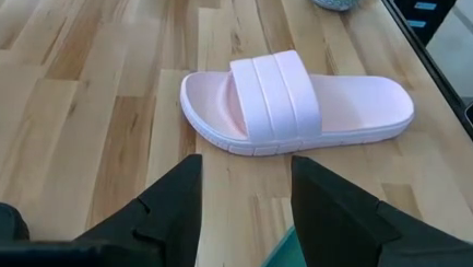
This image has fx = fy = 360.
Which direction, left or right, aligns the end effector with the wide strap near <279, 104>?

right

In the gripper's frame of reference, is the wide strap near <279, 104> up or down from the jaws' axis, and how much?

5.2 cm down

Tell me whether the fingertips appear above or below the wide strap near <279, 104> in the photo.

below

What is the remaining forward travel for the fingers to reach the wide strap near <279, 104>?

around 21.8 cm

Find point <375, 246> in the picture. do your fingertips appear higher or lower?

higher

